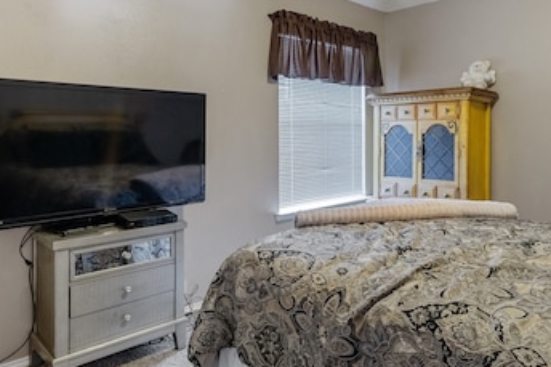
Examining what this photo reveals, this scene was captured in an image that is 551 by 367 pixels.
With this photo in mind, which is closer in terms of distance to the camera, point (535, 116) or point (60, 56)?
point (60, 56)

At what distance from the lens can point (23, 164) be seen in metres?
2.25

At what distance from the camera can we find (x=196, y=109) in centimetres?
273

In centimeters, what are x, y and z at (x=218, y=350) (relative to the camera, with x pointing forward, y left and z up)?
(190, 21, -65)

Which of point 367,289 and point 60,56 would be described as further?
point 60,56

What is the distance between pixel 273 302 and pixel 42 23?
1960 millimetres

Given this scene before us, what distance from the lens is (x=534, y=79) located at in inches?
122

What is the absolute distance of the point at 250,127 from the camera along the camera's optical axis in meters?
3.29

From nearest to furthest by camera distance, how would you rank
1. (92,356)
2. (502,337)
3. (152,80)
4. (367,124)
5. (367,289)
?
(502,337), (367,289), (92,356), (152,80), (367,124)

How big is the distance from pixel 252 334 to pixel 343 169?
8.22ft

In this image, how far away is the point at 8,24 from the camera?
7.70 ft

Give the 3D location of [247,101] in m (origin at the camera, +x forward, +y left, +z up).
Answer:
(3.26, 0.19, 0.63)

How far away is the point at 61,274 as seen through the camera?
2259 mm

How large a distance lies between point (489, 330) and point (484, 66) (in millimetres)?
2876

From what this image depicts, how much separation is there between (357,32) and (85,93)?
2447 mm

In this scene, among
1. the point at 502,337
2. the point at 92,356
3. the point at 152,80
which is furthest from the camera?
the point at 152,80

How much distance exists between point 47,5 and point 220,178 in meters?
1.46

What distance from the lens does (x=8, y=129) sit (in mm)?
2189

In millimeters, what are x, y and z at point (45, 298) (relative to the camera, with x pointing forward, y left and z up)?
(2425, 1103, -542)

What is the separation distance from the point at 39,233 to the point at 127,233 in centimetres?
45

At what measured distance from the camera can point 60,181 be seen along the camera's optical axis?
92.7 inches

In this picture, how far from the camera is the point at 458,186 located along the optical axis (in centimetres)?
320

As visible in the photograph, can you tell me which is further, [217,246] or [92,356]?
[217,246]
